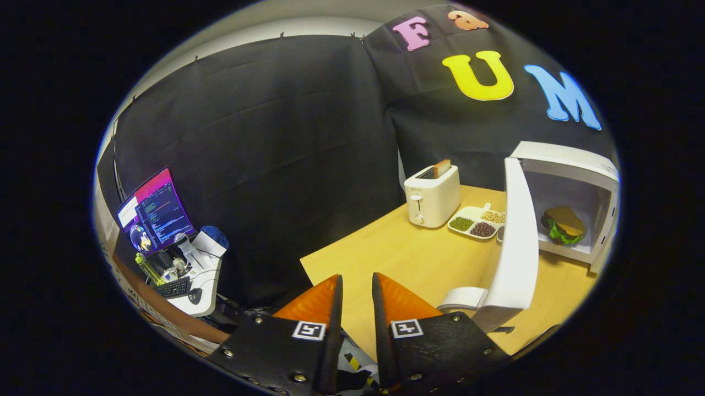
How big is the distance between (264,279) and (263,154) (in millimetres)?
701

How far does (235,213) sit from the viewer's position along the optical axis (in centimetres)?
64.3

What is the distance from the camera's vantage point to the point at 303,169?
0.738 meters

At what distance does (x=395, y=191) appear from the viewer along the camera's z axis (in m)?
1.002

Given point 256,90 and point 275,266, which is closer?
point 256,90

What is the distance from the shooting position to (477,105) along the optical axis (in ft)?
1.689

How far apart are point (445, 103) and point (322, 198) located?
77.6 centimetres

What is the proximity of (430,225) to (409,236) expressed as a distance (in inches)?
3.01

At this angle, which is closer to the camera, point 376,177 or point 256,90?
point 256,90

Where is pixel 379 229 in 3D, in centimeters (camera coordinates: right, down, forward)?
(7.7, 9.9, 62.9)

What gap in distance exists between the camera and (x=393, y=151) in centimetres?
92.8

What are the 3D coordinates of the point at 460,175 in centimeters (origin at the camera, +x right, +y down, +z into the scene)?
(49.7, -16.6, 75.6)

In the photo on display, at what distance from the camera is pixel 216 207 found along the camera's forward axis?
594 mm

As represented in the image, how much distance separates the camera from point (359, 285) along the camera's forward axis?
0.388 metres

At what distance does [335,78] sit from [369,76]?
20.7 centimetres

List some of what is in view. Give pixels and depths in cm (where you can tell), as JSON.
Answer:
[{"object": "sandwich", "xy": [563, 224]}, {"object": "toaster", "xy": [433, 197], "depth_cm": 46.0}, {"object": "microwave door", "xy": [516, 242]}]

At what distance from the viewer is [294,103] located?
0.626 meters

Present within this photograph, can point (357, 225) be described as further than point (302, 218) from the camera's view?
Yes
